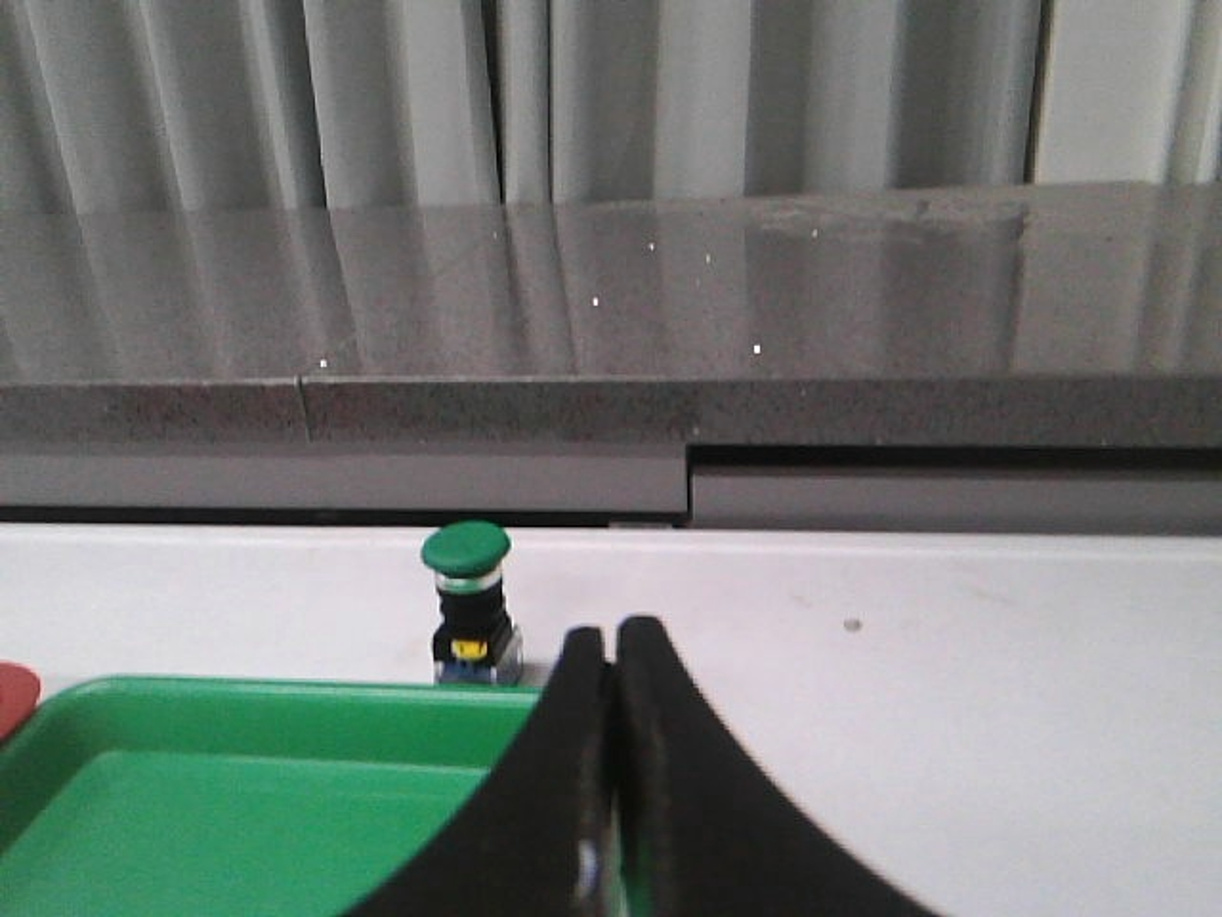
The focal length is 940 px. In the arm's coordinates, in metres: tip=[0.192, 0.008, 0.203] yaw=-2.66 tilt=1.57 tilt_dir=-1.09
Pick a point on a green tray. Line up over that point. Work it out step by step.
Green tray: at (159, 797)
Where the gripper would land: below the picture
Offset right in the picture ≈ -0.191 m
Offset up in the picture ≈ 0.205 m
Picture right, in the arm's axes = (cos(yaw), sin(yaw)) = (cos(-2.66), sin(-2.66)) = (-0.886, -0.463)
Picture up, in the arm's axes = (-sin(yaw), cos(yaw)) = (0.463, -0.886)
Move = offset right × picture right + offset up × picture up = -0.191 × (-0.886, -0.463) + 0.205 × (0.463, -0.886) = (0.264, -0.093) m
Goal = tip + move = (0.192, 0.008) + (0.264, -0.093) = (0.456, -0.085) m
Length of the move = √(0.264² + (-0.093)²) = 0.280 m
Lined up already (within 0.02 m)? 0.280 ≥ 0.02, so no
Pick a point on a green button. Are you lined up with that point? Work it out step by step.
Green button: at (464, 549)
Where the gripper would land: below the picture
Offset right in the picture ≈ -0.069 m
Offset up in the picture ≈ 0.258 m
Picture right, in the arm's axes = (cos(yaw), sin(yaw)) = (cos(-2.66), sin(-2.66)) = (-0.886, -0.463)
Picture up, in the arm's axes = (-sin(yaw), cos(yaw)) = (0.463, -0.886)
Move = offset right × picture right + offset up × picture up = -0.069 × (-0.886, -0.463) + 0.258 × (0.463, -0.886) = (0.181, -0.197) m
Goal = tip + move = (0.192, 0.008) + (0.181, -0.197) = (0.373, -0.189) m
Length of the move = √(0.181² + (-0.197)²) = 0.268 m
Lined up (within 0.02 m)? 0.268 ≥ 0.02, so no
